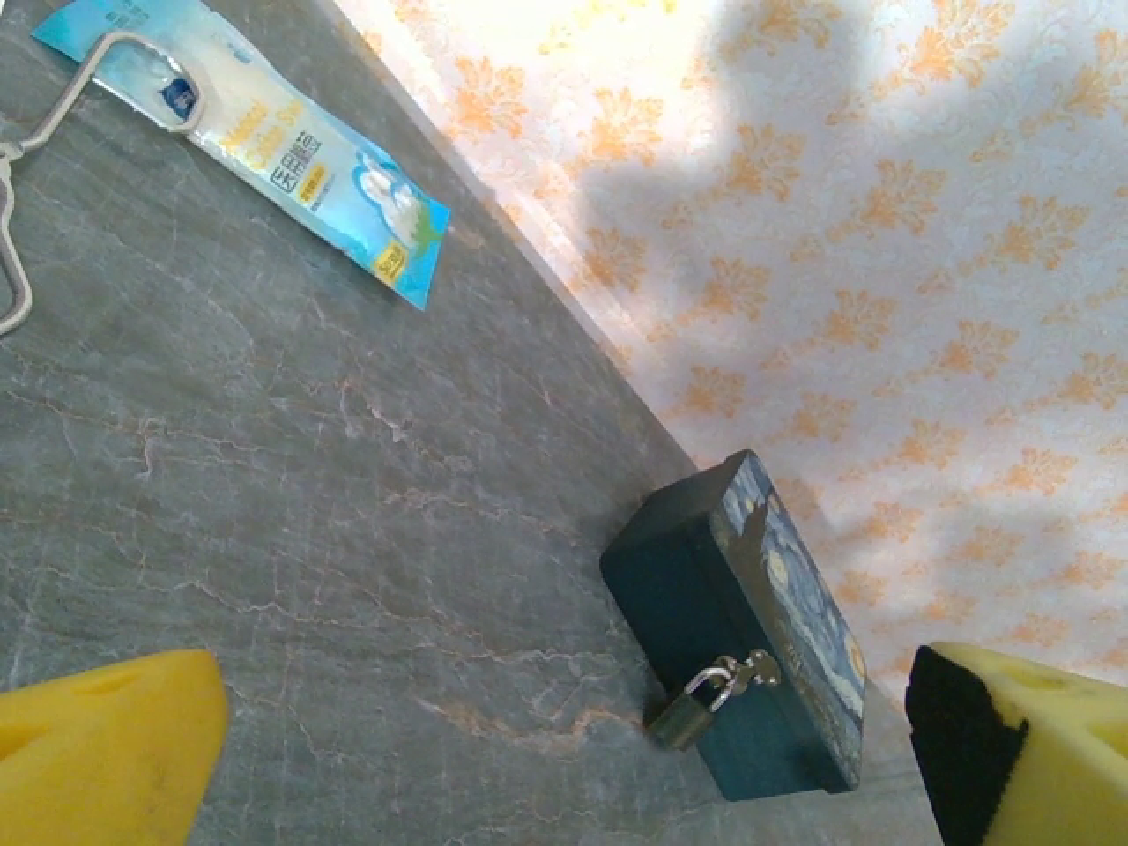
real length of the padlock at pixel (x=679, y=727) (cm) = 5.2
